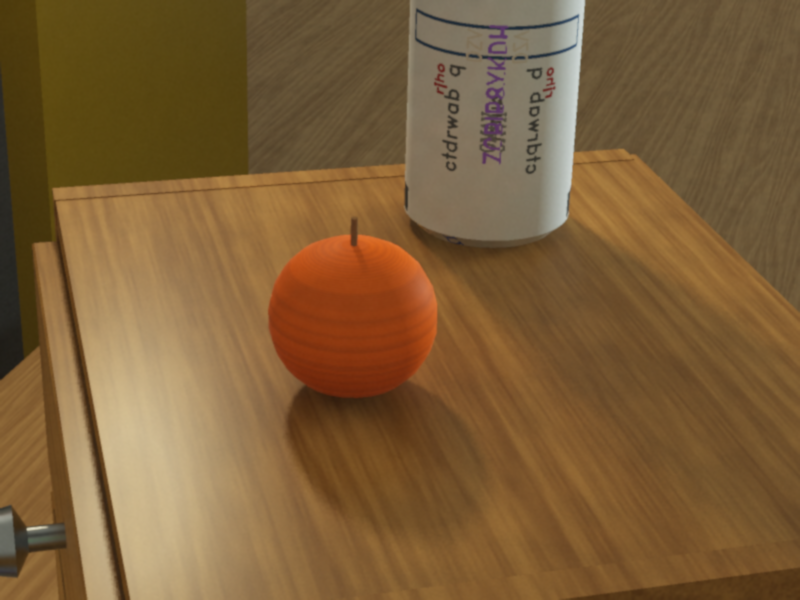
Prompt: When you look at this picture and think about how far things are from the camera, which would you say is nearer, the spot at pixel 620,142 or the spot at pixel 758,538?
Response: The spot at pixel 758,538

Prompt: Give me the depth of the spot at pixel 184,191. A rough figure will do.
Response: About 772 mm

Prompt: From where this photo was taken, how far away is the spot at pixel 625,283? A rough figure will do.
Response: About 696 mm

